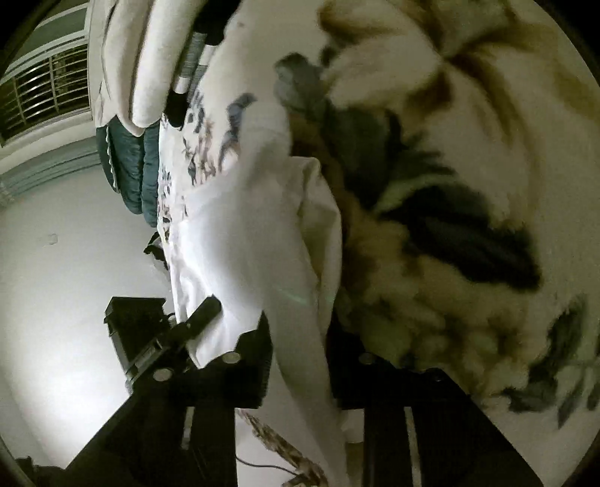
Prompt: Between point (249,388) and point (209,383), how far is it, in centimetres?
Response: About 1.4 cm, straight-line.

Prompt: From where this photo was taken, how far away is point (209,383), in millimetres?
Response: Close to 64 mm.

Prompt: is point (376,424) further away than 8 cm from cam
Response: no

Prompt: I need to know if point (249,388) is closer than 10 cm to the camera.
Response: yes

